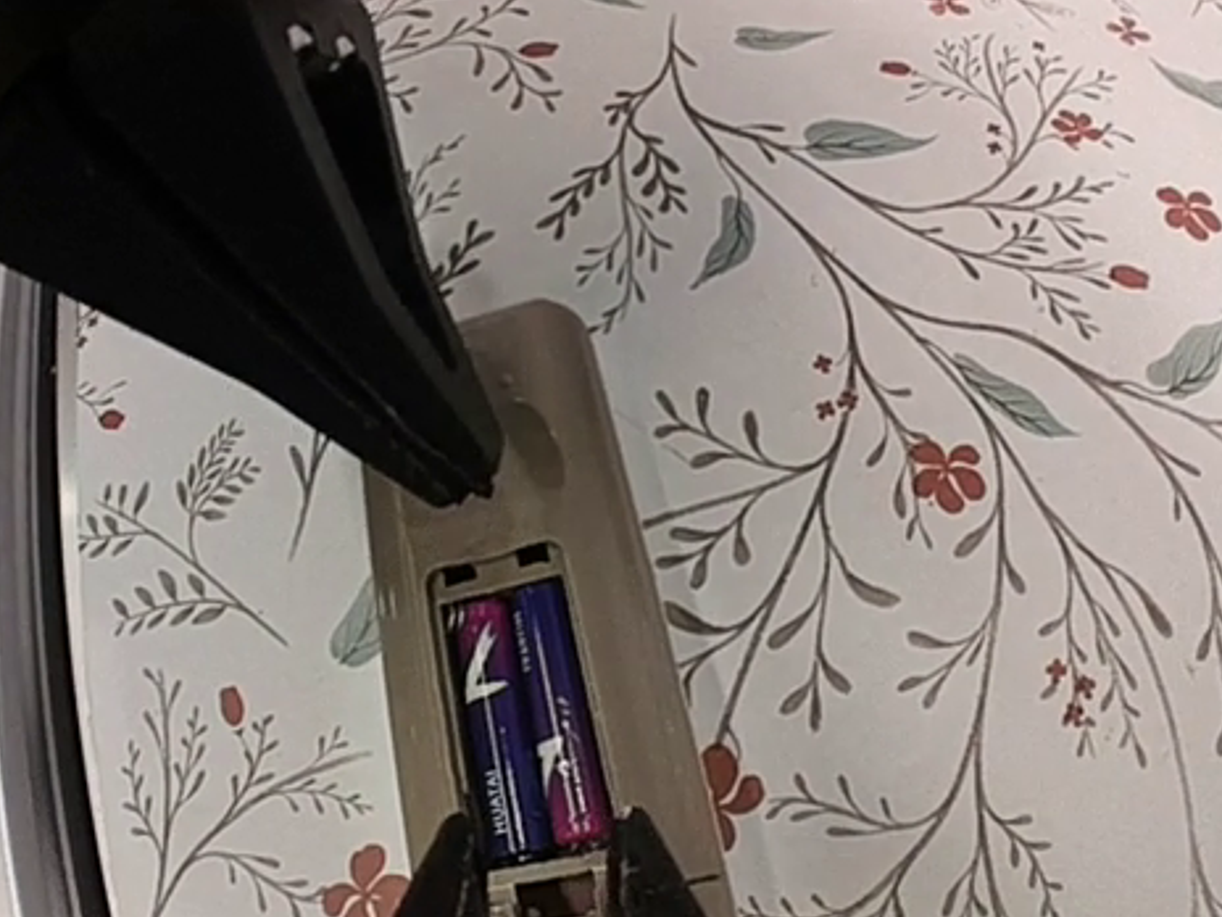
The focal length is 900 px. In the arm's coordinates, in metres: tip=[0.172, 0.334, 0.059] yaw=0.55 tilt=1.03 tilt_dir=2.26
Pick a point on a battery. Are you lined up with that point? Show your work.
Battery: pixel (559, 707)
Going straight down, the gripper lands at: (616, 857)
Error right in the picture: about -0.004 m
Error up in the picture: about 0.024 m
Picture right, in the arm's axes = (cos(yaw), sin(yaw)) = (cos(0.55), sin(0.55)) = (0.853, 0.523)
Picture up, in the arm's axes = (-sin(yaw), cos(yaw)) = (-0.523, 0.853)
Move = error right * picture right + error up * picture up = -0.004 * (0.853, 0.523) + 0.024 * (-0.523, 0.853) = (-0.016, 0.018) m
Target = tip + move = (0.172, 0.334) + (-0.016, 0.018) = (0.156, 0.352) m
Distance to move = sqrt((-0.016)^2 + 0.018^2) = 0.024 m
Lined up (within 0.02 m)? 0.024 >= 0.02, so no
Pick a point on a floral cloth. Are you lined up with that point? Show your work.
Floral cloth: pixel (915, 101)
Going straight down, the gripper lands at: (616, 857)
Error right in the picture: about 0.090 m
Error up in the picture: about 0.162 m
Picture right, in the arm's axes = (cos(yaw), sin(yaw)) = (cos(0.55), sin(0.55)) = (0.853, 0.523)
Picture up, in the arm's axes = (-sin(yaw), cos(yaw)) = (-0.523, 0.853)
Move = error right * picture right + error up * picture up = 0.090 * (0.853, 0.523) + 0.162 * (-0.523, 0.853) = (-0.008, 0.185) m
Target = tip + move = (0.172, 0.334) + (-0.008, 0.185) = (0.164, 0.519) m
Distance to move = sqrt((-0.008)^2 + 0.185^2) = 0.185 m
Lined up (within 0.02 m)? 0.185 >= 0.02, so no
